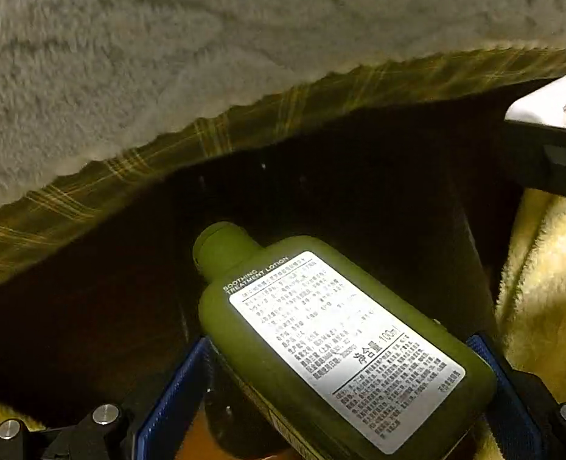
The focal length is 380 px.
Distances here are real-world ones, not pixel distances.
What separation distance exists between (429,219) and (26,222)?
235 millimetres

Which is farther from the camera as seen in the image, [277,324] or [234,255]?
[234,255]

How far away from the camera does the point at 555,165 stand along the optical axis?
0.07m

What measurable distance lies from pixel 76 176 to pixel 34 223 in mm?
52

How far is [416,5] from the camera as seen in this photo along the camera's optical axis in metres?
0.10

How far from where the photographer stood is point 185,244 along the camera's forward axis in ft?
0.72

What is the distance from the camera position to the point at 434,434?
0.07m

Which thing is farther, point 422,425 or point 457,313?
point 457,313

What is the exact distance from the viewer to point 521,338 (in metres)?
0.28

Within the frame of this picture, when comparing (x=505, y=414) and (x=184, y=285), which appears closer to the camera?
(x=505, y=414)

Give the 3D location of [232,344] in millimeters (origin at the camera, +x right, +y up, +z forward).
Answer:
(-14, -29, 93)

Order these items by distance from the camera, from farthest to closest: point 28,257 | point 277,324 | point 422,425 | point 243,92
point 28,257, point 243,92, point 277,324, point 422,425

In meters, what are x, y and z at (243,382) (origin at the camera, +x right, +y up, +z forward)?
(-0.011, -0.039, 0.092)

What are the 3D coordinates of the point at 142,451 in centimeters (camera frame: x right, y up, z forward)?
(-3.2, -4.7, 6.7)

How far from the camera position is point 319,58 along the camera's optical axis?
0.12m

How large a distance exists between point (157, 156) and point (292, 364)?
0.302 ft

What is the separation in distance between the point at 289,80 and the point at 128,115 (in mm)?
56

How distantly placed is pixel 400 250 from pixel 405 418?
171mm

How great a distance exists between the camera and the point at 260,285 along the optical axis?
0.339 ft

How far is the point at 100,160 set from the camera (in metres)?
0.12

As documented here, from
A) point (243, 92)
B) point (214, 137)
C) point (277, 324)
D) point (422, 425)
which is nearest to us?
point (422, 425)

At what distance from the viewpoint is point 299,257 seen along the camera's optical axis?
109 millimetres
